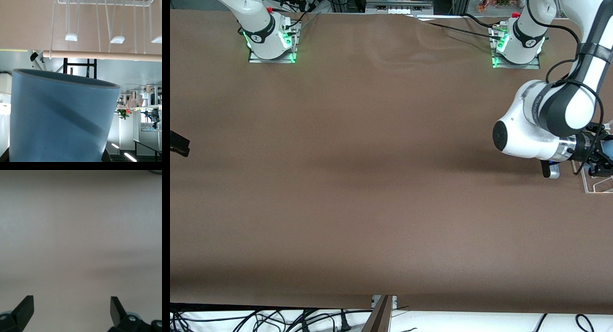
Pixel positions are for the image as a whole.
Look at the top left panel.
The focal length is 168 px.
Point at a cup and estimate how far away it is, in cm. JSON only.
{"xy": [57, 132], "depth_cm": 9.2}
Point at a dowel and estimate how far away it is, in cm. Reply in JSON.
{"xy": [105, 56], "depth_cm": 31.9}
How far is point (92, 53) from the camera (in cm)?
31.9
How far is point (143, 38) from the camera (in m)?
0.593
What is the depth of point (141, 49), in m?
0.668
